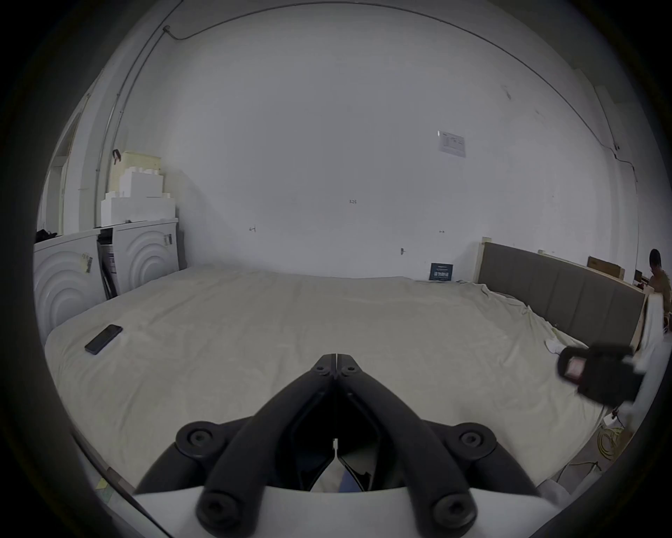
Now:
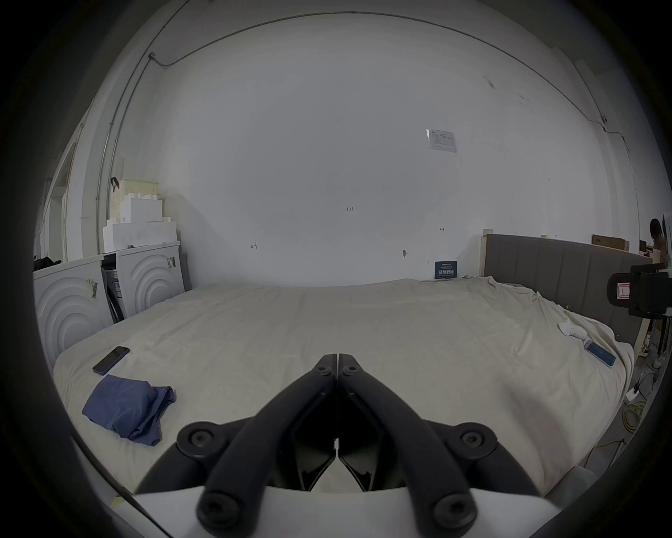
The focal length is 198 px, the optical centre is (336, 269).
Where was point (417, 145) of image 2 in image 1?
[427, 146]
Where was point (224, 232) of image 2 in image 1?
[224, 213]
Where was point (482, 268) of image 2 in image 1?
[477, 275]
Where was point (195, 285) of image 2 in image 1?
[190, 263]
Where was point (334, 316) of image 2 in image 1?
[328, 308]
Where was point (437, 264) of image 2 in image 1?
[433, 265]
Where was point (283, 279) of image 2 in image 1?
[279, 265]
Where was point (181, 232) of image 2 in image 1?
[180, 209]
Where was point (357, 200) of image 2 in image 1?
[361, 194]
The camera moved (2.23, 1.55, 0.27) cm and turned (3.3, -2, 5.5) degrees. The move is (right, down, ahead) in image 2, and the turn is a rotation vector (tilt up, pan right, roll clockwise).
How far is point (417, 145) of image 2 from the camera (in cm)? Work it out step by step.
Same point in image 1: (427, 146)
Lens distortion: too large to triangulate
Estimated depth ≈ 109.4 cm
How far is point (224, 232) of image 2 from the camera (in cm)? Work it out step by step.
Same point in image 1: (224, 213)
Lens distortion: too large to triangulate
Estimated depth ≈ 125.2 cm
